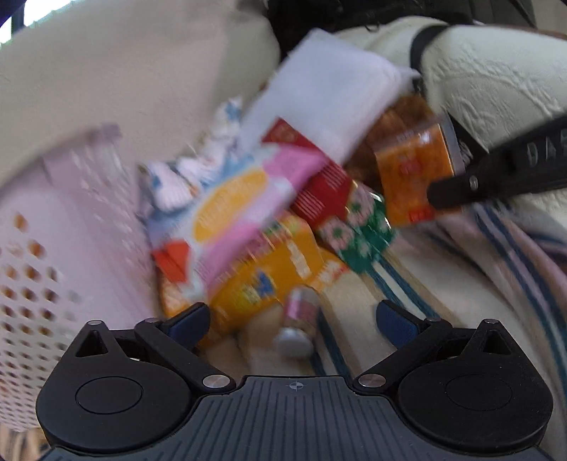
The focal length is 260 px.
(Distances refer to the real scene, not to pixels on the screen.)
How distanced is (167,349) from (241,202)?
0.403 feet

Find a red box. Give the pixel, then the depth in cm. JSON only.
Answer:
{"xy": [319, 184], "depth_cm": 19.8}

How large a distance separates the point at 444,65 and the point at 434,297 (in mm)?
238

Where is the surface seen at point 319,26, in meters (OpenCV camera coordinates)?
(0.049, -0.409, 0.381)

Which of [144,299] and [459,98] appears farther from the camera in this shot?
[459,98]

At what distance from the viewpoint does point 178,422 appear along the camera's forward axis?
0.043 metres

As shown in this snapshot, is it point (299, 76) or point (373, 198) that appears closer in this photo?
point (373, 198)

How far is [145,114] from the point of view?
315mm

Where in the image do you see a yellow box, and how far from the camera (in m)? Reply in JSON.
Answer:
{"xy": [269, 280], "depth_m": 0.174}

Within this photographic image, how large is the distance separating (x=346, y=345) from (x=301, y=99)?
0.214 metres

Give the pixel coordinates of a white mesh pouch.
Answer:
(326, 96)

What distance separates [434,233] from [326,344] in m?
0.119

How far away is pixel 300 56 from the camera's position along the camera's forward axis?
23.9 cm

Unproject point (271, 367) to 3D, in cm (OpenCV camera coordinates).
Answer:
(-1.3, 7.5, 14.2)

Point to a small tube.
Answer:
(299, 319)

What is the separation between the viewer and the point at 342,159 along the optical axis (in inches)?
8.40

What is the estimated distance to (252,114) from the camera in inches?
10.19

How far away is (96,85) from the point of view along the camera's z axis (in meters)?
0.265

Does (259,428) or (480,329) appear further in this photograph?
(480,329)

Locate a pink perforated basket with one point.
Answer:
(53, 248)

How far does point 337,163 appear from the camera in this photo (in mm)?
213

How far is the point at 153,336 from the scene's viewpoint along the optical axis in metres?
0.079

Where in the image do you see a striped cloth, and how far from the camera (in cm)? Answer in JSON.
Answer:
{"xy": [478, 255], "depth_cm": 13.9}
